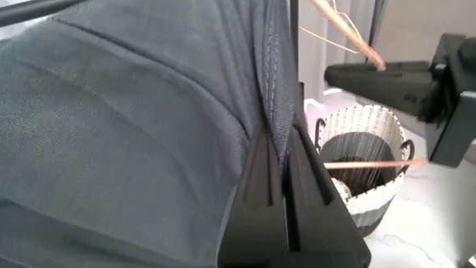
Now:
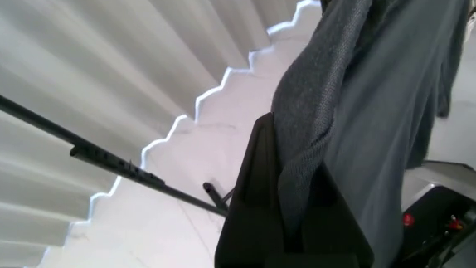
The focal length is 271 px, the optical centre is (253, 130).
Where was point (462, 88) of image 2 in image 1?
[399, 224]
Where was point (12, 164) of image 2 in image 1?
out of view
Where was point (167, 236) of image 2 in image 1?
out of view
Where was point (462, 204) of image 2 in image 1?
out of view
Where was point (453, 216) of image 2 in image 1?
out of view
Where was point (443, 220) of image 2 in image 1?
out of view
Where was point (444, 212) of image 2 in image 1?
out of view
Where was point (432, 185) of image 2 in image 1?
out of view
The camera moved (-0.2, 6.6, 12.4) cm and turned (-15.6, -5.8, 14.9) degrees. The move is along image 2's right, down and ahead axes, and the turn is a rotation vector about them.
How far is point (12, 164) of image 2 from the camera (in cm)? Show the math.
In image 1: out of view, so can't triangulate
Estimated depth: about 105.9 cm
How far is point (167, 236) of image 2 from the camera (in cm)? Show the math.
In image 1: out of view, so can't triangulate
Estimated depth: about 120.4 cm
